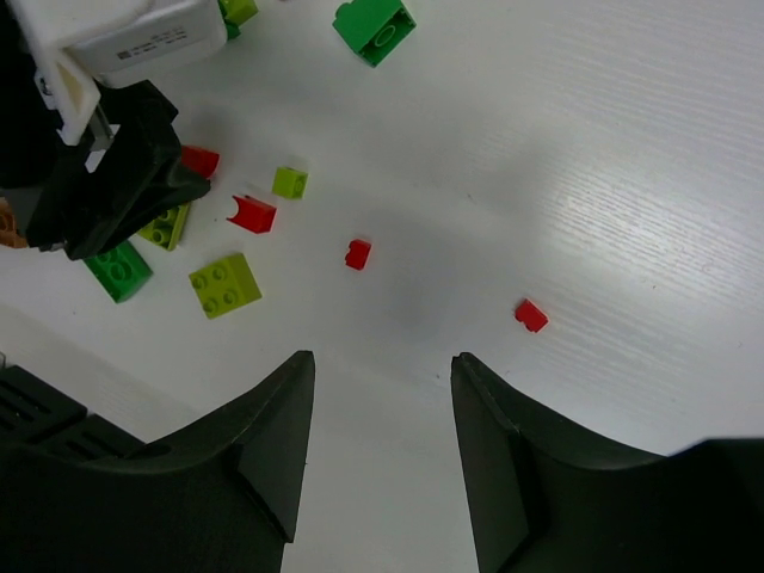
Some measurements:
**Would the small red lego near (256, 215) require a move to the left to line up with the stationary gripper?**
no

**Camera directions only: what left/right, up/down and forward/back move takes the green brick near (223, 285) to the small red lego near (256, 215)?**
right by 2.3 cm, up by 4.2 cm and back by 1.0 cm

